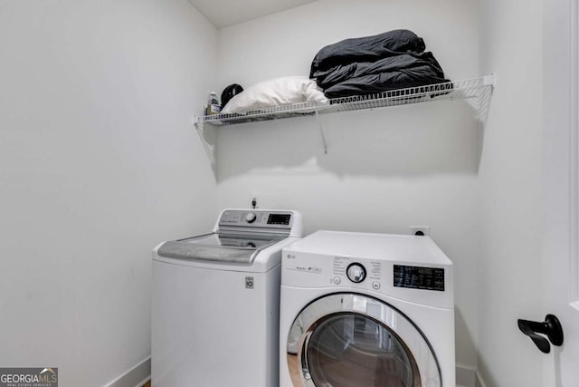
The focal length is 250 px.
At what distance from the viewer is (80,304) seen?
121 centimetres

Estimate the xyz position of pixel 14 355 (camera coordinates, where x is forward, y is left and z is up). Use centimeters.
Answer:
(99, 107, -63)

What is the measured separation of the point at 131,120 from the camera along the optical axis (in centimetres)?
146

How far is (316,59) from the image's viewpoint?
1562mm

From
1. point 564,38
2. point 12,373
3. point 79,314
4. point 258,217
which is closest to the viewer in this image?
point 564,38

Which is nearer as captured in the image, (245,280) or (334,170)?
(245,280)

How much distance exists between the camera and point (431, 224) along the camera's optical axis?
1602 mm

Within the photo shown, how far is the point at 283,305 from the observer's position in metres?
1.12

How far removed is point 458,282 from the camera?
154cm

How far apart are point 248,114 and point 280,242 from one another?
97cm

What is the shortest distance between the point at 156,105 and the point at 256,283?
129cm

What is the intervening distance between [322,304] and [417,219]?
948mm

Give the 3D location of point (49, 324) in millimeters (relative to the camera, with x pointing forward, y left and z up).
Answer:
(1095, 1035, -561)

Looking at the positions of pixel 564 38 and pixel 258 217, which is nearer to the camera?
pixel 564 38

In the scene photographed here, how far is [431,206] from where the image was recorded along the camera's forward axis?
161 centimetres

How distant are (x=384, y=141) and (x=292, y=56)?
3.17ft

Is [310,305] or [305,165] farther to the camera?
[305,165]

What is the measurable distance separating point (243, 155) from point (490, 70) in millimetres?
1665

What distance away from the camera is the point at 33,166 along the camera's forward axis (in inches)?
41.3

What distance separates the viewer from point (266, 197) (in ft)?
6.68

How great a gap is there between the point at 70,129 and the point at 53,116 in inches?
3.0

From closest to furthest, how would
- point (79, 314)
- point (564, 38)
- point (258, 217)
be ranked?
point (564, 38), point (79, 314), point (258, 217)

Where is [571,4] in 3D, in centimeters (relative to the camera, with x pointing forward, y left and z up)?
(56, -62, 41)
